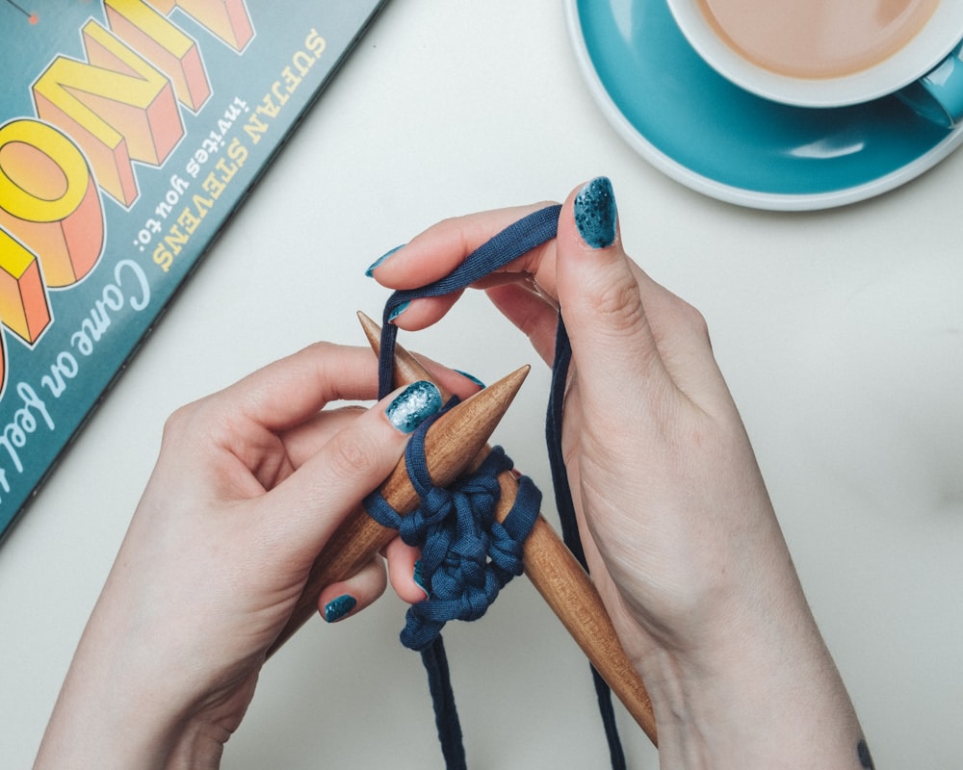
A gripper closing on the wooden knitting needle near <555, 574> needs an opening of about 14mm.
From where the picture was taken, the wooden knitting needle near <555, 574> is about 358mm away.
